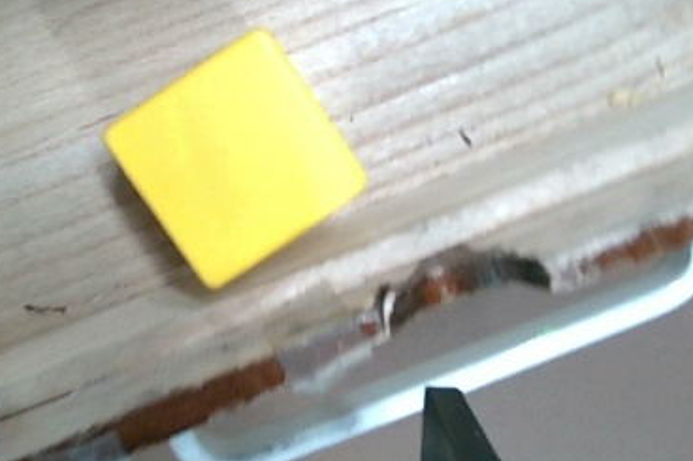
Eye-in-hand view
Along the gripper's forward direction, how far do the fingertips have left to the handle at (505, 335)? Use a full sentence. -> Along the gripper's pointing direction, the handle at (505, 335) lies ahead of the fingertips by 5.1 cm.
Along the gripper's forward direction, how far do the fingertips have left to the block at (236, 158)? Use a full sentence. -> Along the gripper's pointing direction, the block at (236, 158) lies ahead of the fingertips by 2.6 cm.
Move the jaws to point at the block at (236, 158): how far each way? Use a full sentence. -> The gripper is lined up with the block at (236, 158) once it moves 0.4 cm right and 5.2 cm up.
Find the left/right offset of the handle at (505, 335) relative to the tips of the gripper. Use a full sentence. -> Measured sideways from the fingers, the position of the handle at (505, 335) is 8.3 cm right.
